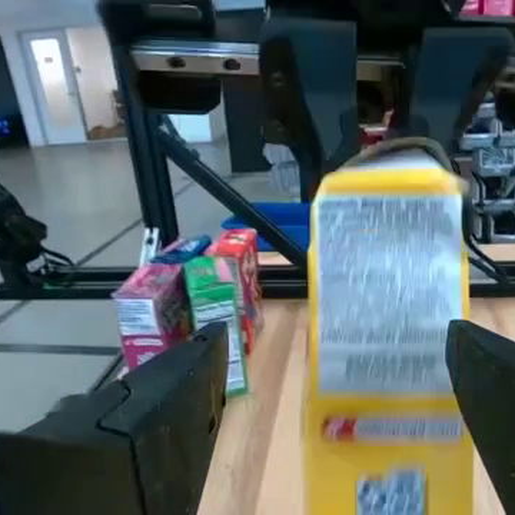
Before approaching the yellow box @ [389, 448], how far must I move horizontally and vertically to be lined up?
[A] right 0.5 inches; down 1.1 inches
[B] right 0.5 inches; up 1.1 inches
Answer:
[A]
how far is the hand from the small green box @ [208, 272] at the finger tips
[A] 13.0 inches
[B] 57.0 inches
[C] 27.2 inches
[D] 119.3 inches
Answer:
[A]
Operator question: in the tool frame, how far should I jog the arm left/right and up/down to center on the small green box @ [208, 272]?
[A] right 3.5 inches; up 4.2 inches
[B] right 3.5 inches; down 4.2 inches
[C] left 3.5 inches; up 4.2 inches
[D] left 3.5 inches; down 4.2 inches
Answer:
[D]
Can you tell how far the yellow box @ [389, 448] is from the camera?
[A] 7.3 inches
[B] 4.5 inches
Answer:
[B]
